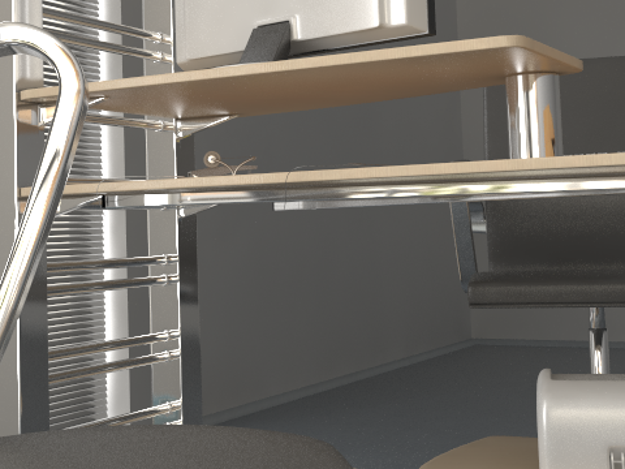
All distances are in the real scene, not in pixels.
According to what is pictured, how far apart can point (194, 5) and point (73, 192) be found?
1.32ft

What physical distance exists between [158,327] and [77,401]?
1.25 m

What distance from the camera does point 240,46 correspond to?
1.89m

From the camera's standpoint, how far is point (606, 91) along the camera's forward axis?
283cm

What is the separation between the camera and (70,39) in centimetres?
202

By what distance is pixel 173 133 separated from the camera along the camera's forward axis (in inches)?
89.4

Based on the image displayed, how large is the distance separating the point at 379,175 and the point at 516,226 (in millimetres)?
1307

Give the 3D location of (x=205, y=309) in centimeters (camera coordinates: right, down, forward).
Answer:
(-37, 25, 395)

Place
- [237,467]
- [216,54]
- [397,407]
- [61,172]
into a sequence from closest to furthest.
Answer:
1. [237,467]
2. [61,172]
3. [216,54]
4. [397,407]

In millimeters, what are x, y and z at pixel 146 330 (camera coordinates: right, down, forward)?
(-523, 300, 3641)

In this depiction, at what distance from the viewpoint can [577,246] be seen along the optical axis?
2779 millimetres

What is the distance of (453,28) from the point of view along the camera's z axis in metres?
6.26

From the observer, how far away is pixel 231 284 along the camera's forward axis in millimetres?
4107

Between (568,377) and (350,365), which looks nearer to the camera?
(568,377)

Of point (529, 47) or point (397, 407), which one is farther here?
point (397, 407)

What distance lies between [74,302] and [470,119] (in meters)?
3.35

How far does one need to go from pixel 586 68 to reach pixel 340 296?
87.2 inches

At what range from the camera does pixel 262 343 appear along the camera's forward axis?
14.1 ft

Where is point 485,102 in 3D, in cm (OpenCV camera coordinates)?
(43, -33, 290)

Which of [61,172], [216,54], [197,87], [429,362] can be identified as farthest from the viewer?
[429,362]

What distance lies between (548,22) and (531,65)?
15.1ft

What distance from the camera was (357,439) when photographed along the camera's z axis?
3.61 meters

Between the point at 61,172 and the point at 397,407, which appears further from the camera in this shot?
the point at 397,407
